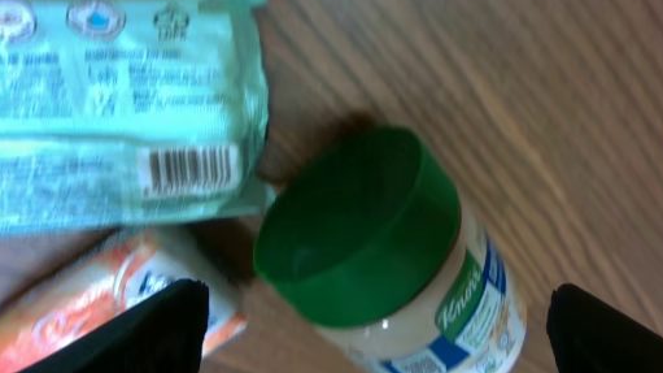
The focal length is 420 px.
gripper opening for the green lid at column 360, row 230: 61 millimetres
